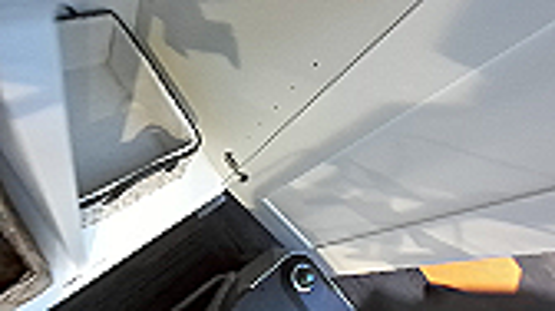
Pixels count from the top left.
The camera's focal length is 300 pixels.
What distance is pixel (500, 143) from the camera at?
~38.3 centimetres
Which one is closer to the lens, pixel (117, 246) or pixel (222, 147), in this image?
Pixel (117, 246)
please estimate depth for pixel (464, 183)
~44.5 centimetres
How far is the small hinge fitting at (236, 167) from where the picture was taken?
~78.4 centimetres
